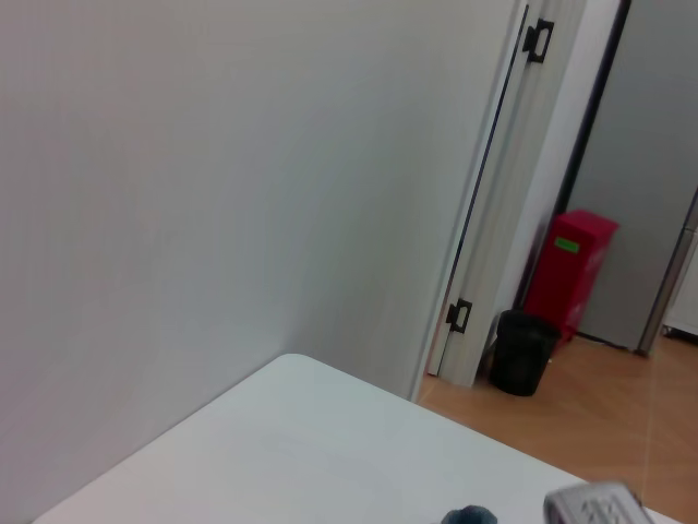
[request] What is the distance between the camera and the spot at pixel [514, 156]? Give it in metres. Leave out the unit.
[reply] 2.173
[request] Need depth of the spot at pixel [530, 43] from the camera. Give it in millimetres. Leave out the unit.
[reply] 2073
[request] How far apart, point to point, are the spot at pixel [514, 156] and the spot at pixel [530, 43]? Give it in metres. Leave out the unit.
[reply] 0.349
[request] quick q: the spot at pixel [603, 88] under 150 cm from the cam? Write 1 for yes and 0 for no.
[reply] 0
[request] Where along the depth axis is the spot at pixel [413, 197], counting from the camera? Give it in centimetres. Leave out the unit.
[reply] 109.8
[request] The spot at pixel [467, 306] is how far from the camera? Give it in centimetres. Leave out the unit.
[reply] 235.2
